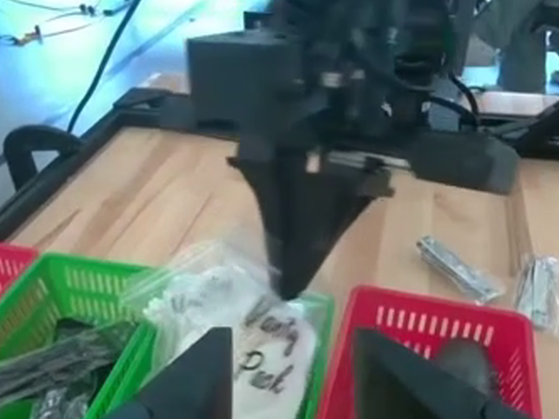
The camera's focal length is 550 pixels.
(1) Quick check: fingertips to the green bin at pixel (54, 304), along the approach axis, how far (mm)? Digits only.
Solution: 295
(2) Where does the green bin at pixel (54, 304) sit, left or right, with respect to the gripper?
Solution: left
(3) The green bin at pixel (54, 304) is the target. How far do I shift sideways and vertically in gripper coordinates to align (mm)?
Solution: left: 167; down: 131
